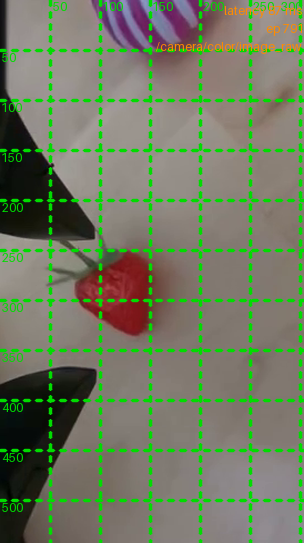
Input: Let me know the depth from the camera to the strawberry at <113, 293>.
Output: 14.0 centimeters
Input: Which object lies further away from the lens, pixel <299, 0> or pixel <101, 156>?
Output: pixel <101, 156>
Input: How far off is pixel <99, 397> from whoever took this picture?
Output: 17.1 centimeters
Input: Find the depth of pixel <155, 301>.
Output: 15.8 centimeters
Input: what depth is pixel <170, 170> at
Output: 15.9 centimeters
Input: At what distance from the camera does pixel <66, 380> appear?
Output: 9.3 centimeters
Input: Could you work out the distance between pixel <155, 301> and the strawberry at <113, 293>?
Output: 2.5 centimeters
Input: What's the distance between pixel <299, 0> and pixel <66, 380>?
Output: 15.7 centimeters
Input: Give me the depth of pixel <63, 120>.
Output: 20.3 centimeters
